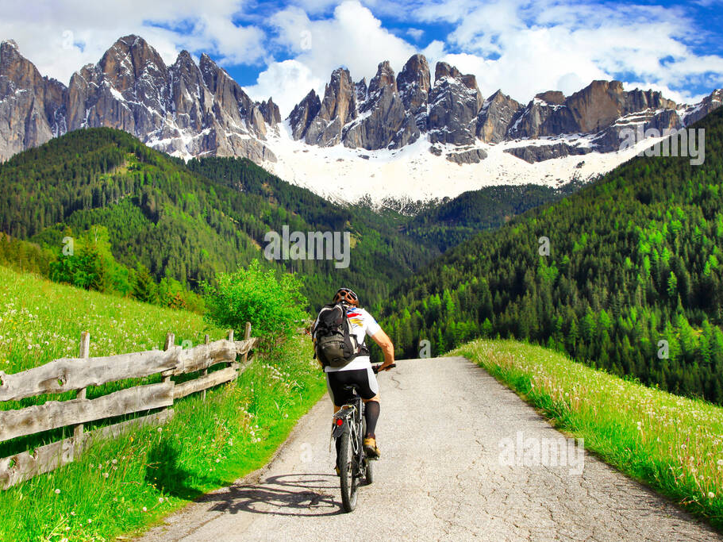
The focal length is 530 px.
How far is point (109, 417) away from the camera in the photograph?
823 centimetres

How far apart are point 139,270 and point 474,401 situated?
65773 mm

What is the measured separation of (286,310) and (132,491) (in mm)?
10725

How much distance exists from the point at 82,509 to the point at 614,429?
8.98m

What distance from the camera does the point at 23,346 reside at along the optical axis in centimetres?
935

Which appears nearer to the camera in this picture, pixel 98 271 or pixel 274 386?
pixel 274 386

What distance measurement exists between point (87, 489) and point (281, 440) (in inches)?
228

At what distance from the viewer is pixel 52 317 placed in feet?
44.6

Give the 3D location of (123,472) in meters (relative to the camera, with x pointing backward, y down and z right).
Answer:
(-6.87, 2.73, -3.22)

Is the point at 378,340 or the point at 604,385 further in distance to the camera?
the point at 604,385

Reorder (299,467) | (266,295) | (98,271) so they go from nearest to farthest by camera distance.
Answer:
(299,467) < (266,295) < (98,271)

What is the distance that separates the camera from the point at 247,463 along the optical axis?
9.58m

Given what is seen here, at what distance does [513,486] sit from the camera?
25.7ft

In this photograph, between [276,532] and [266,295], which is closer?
[276,532]

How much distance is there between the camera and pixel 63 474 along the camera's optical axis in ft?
20.1

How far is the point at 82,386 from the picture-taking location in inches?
273

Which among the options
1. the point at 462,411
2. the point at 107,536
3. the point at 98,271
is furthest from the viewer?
the point at 98,271

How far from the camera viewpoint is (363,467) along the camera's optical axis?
300 inches

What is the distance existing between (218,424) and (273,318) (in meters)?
7.28

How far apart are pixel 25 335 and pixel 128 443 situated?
4.40 metres

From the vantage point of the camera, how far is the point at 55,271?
6410 cm

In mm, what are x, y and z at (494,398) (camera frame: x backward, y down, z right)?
(-15610, 3662, 3738)

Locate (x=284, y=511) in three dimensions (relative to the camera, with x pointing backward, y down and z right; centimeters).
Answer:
(-695, 320, -103)
